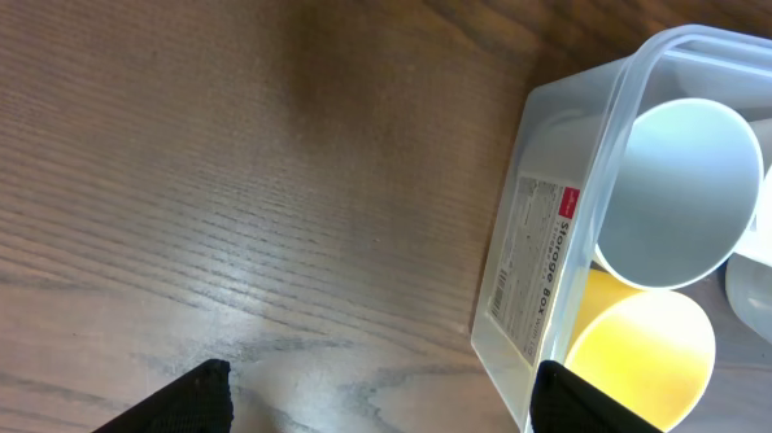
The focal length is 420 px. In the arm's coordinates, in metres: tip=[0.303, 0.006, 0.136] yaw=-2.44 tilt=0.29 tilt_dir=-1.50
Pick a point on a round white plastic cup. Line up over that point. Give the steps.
Round white plastic cup: at (681, 202)
Spot straight below the gripper: (328, 236)
Error right in the image: about 0.163 m
Error up in the image: about 0.027 m
Image right, in the arm's axes = (cos(yaw), sin(yaw)) = (cos(-2.44), sin(-2.44)) = (-0.764, -0.645)
Image up, in the arm's axes = (-sin(yaw), cos(yaw)) = (0.645, -0.764)
Move = error right * image right + error up * image up = 0.163 * (-0.764, -0.645) + 0.027 * (0.645, -0.764) = (-0.107, -0.126) m
Goal = tip + move = (0.303, 0.006) + (-0.107, -0.126) = (0.196, -0.120) m
Distance to move = sqrt((-0.107)^2 + (-0.126)^2) = 0.165 m
Lined up before the move (within 0.02 m)? 0.165 >= 0.02, so no
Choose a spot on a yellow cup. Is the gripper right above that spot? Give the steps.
Yellow cup: at (641, 348)
Spot straight below the gripper: (328, 236)
Error right in the image: about 0.146 m
Error up in the image: about -0.042 m
Image right, in the arm's axes = (cos(yaw), sin(yaw)) = (cos(-2.44), sin(-2.44)) = (-0.764, -0.645)
Image up, in the arm's axes = (-sin(yaw), cos(yaw)) = (0.645, -0.764)
Move = error right * image right + error up * image up = 0.146 * (-0.764, -0.645) + (-0.042) * (0.645, -0.764) = (-0.139, -0.062) m
Goal = tip + move = (0.303, 0.006) + (-0.139, -0.062) = (0.164, -0.056) m
Distance to move = sqrt((-0.139)^2 + (-0.062)^2) = 0.152 m
Lined up (within 0.02 m)? 0.152 >= 0.02, so no
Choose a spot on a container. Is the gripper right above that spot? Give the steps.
Container: at (702, 62)
Spot straight below the gripper: (328, 236)
Error right in the image: about 0.129 m
Error up in the image: about 0.082 m
Image right, in the arm's axes = (cos(yaw), sin(yaw)) = (cos(-2.44), sin(-2.44)) = (-0.764, -0.645)
Image up, in the arm's axes = (-sin(yaw), cos(yaw)) = (0.645, -0.764)
Move = error right * image right + error up * image up = 0.129 * (-0.764, -0.645) + 0.082 * (0.645, -0.764) = (-0.046, -0.146) m
Goal = tip + move = (0.303, 0.006) + (-0.046, -0.146) = (0.257, -0.140) m
Distance to move = sqrt((-0.046)^2 + (-0.146)^2) = 0.153 m
Lined up (within 0.02 m)? 0.153 >= 0.02, so no
